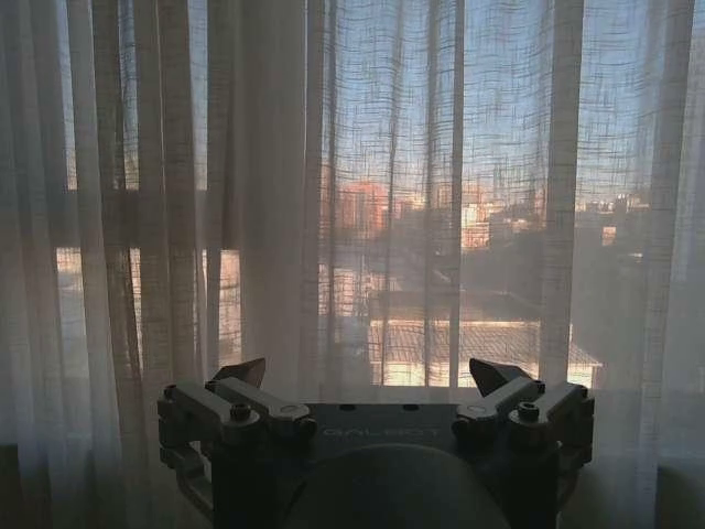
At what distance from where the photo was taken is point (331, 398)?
574mm

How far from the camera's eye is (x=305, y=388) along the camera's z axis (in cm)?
57.1

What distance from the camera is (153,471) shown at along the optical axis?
0.613 m
